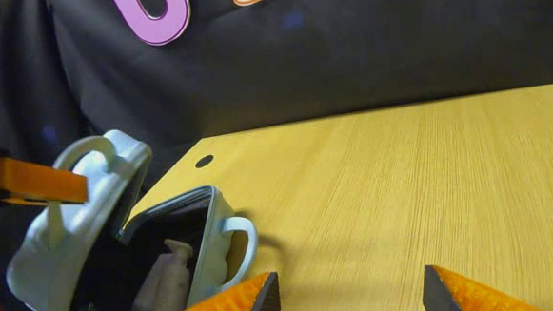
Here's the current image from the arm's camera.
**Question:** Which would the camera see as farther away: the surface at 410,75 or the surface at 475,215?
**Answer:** The surface at 410,75.

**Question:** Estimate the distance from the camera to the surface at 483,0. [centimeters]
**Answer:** 39.8 cm.

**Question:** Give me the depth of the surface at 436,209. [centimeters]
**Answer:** 35.7 cm.

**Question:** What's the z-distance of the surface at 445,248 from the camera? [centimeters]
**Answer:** 29.9 cm.

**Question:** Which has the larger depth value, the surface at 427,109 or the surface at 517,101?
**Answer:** The surface at 427,109.

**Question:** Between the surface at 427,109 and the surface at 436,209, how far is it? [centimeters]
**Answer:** 30.7 cm.

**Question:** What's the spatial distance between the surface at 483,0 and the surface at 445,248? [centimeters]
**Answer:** 49.5 cm.

